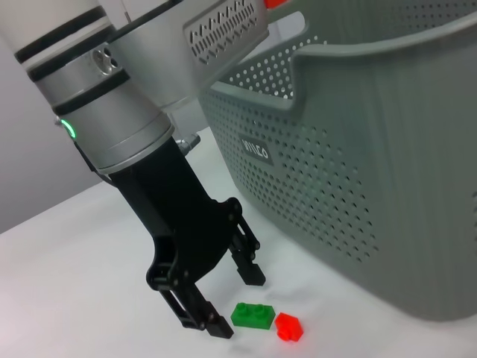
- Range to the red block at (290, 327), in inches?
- Looks like 12.8 in.
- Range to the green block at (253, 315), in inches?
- Looks like 13.8 in.
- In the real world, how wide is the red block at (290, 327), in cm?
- About 1.9 cm.
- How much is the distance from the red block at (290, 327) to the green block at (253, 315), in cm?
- Just about 3.6 cm.
